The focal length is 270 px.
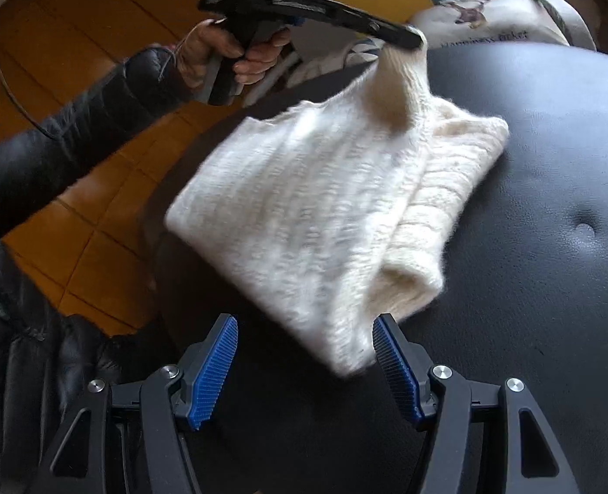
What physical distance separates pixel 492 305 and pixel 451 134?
132mm

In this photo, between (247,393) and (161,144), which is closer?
(247,393)

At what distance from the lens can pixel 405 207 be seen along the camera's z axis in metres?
0.15

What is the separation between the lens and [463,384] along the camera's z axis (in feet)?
0.22

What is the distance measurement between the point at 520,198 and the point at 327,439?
0.655 feet

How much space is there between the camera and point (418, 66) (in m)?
0.16

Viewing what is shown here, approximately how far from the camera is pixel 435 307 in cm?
14.2

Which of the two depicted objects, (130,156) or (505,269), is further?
(130,156)

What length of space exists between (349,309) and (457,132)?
0.526ft

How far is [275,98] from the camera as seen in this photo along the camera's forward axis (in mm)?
629

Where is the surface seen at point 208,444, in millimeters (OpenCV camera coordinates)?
(-87, 180, 185)

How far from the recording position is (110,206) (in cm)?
112.0

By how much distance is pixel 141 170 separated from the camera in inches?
47.48

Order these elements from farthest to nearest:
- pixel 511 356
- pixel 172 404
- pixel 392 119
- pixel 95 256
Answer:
pixel 95 256
pixel 392 119
pixel 511 356
pixel 172 404

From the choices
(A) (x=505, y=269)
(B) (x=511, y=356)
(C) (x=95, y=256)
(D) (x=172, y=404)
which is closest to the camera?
(D) (x=172, y=404)

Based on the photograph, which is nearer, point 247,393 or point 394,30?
point 394,30

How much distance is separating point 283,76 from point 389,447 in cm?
136.2

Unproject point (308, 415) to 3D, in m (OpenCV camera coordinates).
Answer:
(0.003, 0.111, 0.153)

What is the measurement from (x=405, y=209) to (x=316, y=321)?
0.09 m

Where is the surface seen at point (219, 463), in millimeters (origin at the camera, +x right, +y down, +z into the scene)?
(-72, 186, 166)

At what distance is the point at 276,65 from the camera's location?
3.561 feet

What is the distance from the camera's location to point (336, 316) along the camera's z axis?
0.14 meters

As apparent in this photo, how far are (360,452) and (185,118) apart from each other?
164.9 centimetres
